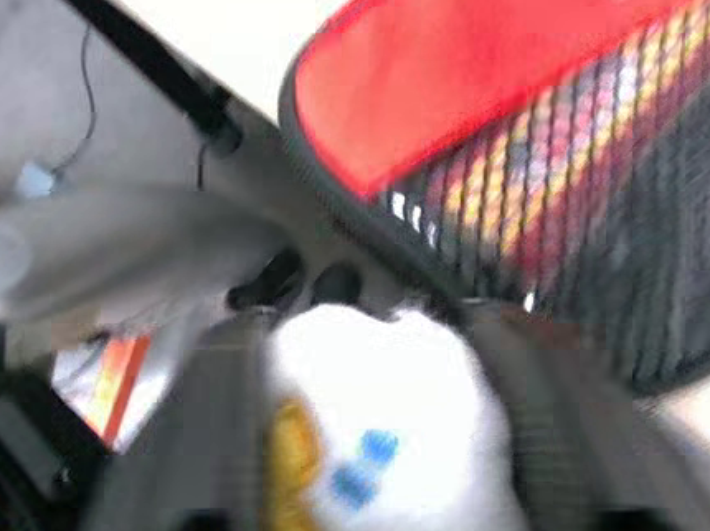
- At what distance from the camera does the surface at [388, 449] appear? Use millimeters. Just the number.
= 74
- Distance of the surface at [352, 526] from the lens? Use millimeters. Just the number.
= 71
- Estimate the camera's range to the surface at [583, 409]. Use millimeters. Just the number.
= 71
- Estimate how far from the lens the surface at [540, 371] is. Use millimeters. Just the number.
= 78
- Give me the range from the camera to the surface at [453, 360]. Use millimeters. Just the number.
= 84
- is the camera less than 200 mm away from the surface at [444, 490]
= yes
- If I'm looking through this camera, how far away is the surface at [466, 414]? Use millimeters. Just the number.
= 77
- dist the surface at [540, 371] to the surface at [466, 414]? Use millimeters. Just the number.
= 10
